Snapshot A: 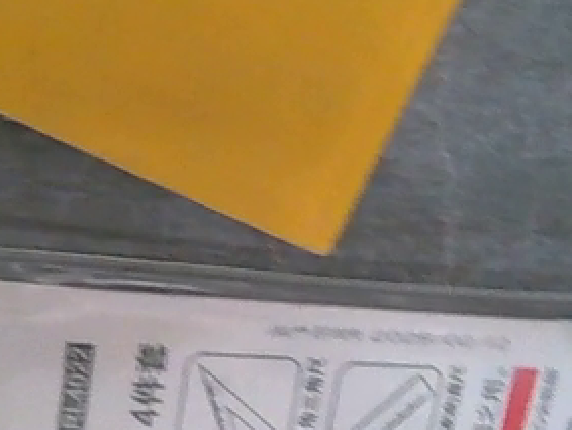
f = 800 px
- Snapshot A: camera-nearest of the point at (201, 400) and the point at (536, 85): point at (201, 400)
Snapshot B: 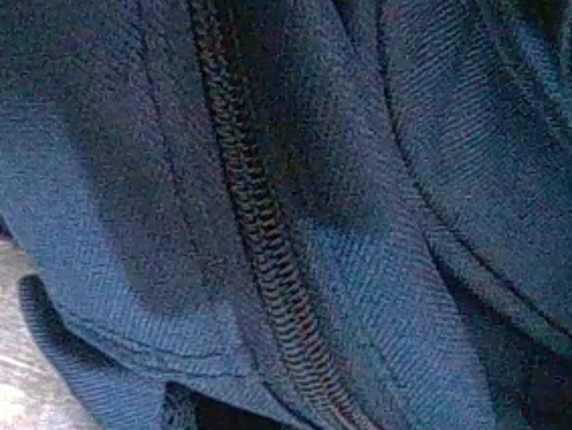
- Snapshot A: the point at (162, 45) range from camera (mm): 128
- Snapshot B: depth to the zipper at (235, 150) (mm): 103
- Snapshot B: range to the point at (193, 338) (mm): 114
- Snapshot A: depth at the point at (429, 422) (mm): 174
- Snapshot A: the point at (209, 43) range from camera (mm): 131
